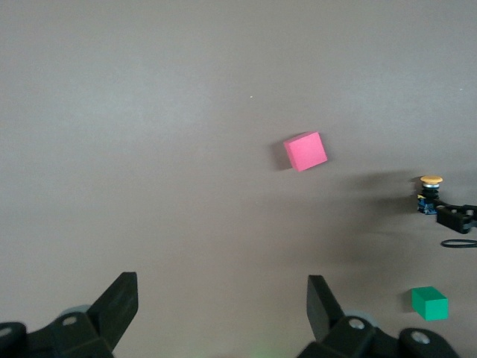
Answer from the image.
Edge to edge, the pink cube at (305,149) spans 0.07 meters.
The green cube at (429,302) appears at a camera distance of 0.62 meters.
The green cube at (429,302) and the pink cube at (305,149) sit about 0.44 meters from each other.
